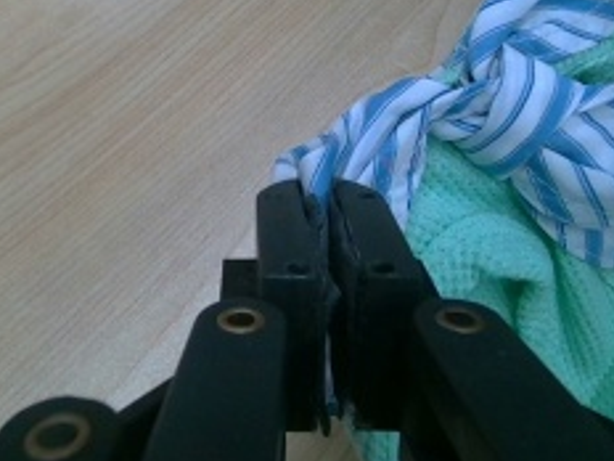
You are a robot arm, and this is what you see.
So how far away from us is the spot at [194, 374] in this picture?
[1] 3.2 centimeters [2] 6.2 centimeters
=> [2]
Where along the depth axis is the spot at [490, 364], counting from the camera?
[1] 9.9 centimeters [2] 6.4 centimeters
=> [2]
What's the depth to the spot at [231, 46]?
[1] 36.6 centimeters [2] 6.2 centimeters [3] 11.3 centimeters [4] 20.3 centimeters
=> [4]
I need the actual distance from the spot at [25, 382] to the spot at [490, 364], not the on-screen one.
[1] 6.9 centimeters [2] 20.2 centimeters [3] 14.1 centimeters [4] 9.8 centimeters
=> [3]
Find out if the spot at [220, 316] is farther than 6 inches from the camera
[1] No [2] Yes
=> [1]
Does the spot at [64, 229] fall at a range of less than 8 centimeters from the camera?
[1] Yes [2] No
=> [2]
